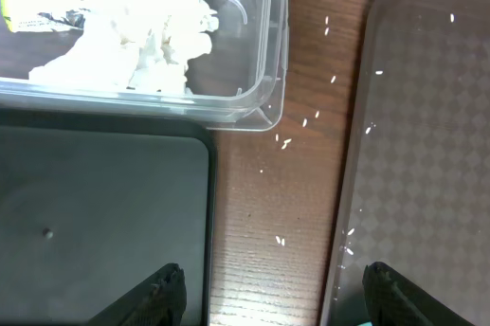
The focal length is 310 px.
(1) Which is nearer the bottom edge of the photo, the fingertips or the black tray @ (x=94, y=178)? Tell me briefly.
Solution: The fingertips are closer to the bottom edge than the black tray @ (x=94, y=178).
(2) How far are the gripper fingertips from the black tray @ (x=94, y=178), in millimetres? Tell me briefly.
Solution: Something like 205 millimetres.
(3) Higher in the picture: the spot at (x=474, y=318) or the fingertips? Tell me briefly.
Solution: In the picture, the fingertips appear higher than the spot at (x=474, y=318).
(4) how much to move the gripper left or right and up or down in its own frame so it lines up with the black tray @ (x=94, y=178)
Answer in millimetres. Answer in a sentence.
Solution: Move the gripper 140 millimetres left and 40 millimetres down.
